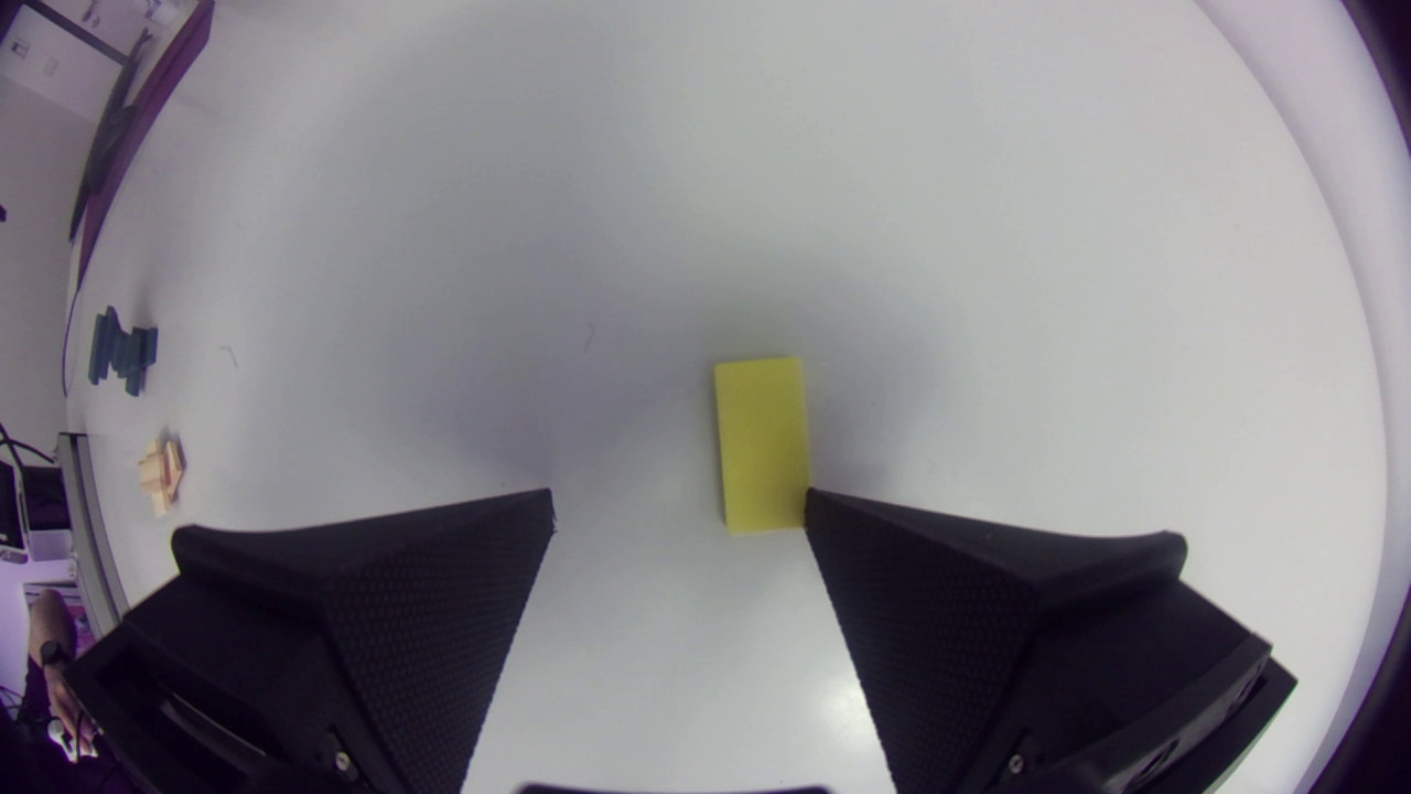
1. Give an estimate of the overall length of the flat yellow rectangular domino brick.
approximately 4.2cm
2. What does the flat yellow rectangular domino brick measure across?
approximately 2.1cm
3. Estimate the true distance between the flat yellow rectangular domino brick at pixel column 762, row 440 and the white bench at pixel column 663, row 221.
approximately 6.3cm
